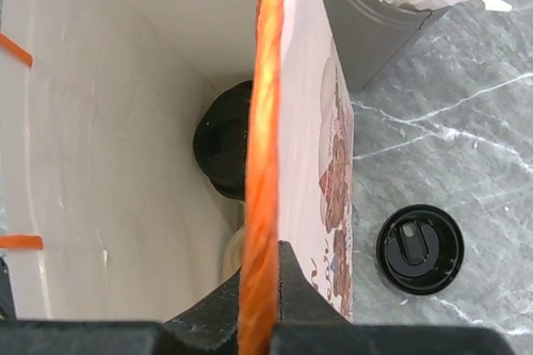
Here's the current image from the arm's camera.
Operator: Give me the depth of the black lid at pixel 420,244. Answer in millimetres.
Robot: Close to 427 millimetres.
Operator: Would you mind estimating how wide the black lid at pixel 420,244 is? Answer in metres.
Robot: About 0.088 metres across.
